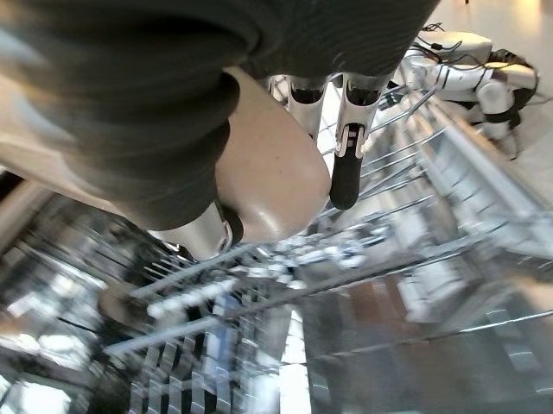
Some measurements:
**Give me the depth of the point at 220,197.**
~11.0 cm

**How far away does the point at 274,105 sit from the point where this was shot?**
~9.7 cm

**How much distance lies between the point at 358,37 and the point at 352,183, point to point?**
~6.7 cm

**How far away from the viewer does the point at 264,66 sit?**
~9.2 cm

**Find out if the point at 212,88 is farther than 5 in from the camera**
No

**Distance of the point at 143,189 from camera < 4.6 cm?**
No

